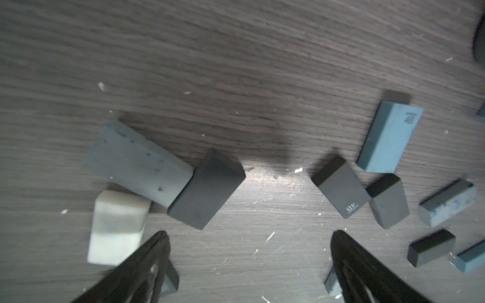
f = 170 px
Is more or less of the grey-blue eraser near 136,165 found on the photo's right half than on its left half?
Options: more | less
less
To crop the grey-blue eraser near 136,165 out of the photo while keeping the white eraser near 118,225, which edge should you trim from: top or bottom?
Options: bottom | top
top
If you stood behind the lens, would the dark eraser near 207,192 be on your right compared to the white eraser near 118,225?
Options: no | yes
yes
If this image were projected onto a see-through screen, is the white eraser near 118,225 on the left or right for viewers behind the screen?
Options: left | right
right
